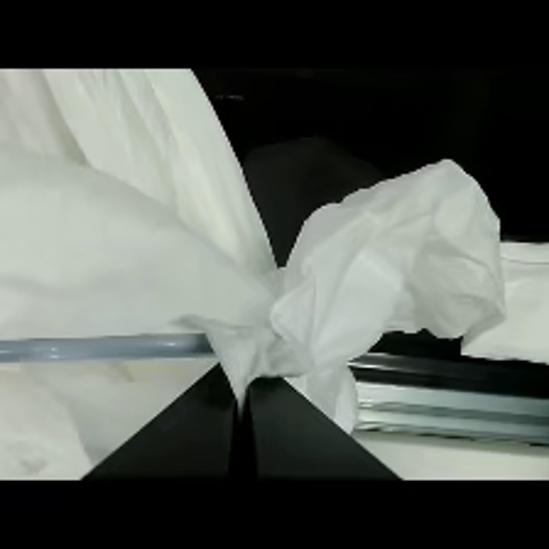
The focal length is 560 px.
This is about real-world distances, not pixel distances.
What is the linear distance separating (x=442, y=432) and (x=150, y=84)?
0.325 metres

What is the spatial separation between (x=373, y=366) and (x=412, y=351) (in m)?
0.031

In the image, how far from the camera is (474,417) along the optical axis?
429mm

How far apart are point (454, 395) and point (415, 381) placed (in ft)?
0.108

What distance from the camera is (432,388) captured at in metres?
0.424

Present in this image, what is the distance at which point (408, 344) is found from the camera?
1.366ft

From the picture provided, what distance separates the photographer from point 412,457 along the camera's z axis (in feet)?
1.419

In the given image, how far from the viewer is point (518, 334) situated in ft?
1.339

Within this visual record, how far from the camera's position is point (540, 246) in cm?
39.3

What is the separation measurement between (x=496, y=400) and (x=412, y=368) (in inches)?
2.75

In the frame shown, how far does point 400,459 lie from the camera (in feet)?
1.418

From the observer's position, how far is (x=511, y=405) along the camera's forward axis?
428 mm

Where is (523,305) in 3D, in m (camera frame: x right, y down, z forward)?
(0.203, 0.000, 0.401)

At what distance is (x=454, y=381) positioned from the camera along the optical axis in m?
0.423

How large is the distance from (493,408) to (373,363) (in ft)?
0.327

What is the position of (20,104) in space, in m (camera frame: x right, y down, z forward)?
(-0.129, -0.119, 0.336)

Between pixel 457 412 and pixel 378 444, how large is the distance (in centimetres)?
6.4

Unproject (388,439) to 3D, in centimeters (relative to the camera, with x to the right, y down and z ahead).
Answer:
(11.5, 10.4, 43.0)
